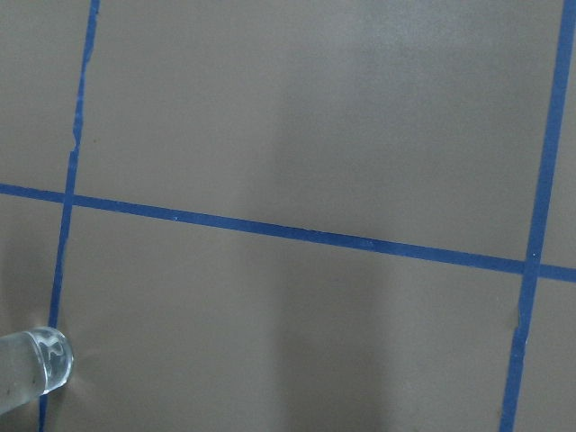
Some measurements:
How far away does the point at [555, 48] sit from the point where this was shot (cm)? 30
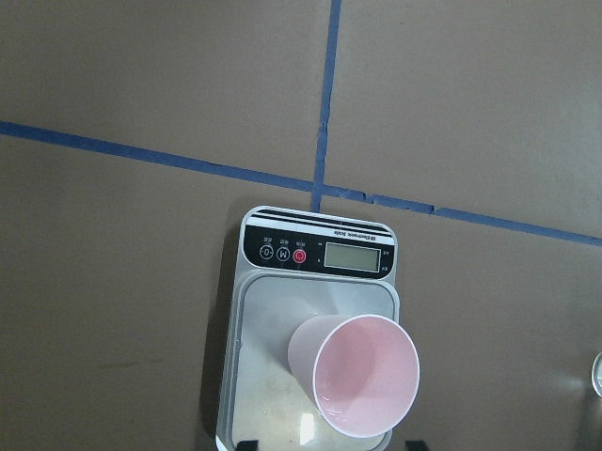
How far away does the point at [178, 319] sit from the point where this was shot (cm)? 36
